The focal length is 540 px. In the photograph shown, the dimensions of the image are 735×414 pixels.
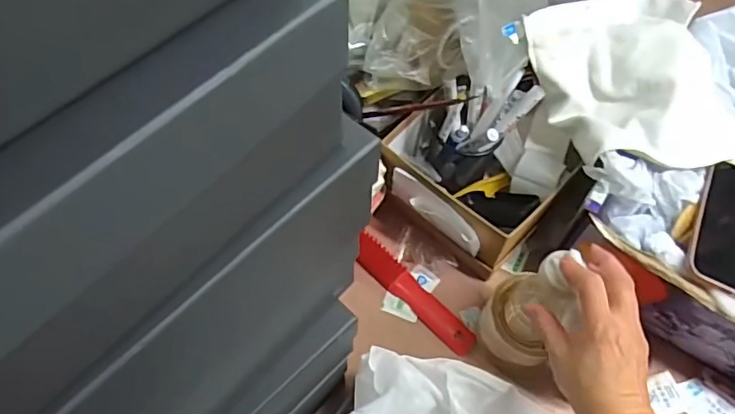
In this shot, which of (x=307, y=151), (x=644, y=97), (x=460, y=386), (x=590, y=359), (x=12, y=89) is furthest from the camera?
(x=644, y=97)

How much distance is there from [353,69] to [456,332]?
1.150 ft

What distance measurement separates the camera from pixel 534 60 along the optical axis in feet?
1.884

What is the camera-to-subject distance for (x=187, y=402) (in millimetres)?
324

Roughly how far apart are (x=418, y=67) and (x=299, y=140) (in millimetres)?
430

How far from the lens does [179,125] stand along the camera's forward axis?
18.1 cm

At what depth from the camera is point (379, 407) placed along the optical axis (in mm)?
471

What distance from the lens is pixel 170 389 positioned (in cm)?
30.0

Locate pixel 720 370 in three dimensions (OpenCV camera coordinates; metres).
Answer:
(0.390, 0.180, 0.600)

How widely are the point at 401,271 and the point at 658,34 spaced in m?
0.381

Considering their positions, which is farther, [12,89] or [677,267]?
[677,267]

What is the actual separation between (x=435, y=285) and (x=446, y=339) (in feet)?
0.225

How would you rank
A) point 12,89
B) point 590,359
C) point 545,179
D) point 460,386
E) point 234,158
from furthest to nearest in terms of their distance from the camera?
point 545,179 → point 460,386 → point 590,359 → point 234,158 → point 12,89

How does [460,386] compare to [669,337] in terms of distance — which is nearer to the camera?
[460,386]

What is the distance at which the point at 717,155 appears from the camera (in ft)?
1.842

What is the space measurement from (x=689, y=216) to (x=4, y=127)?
0.576m

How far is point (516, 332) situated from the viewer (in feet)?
1.798

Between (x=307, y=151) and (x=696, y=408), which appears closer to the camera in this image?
(x=307, y=151)

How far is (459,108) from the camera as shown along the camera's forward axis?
642mm

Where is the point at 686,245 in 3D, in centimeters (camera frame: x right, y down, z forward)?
(31.7, 3.9, 53.8)

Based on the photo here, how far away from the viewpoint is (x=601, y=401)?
16.46 inches

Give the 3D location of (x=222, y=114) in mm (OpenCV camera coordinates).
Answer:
(-52, -33, 194)

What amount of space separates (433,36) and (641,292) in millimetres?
365
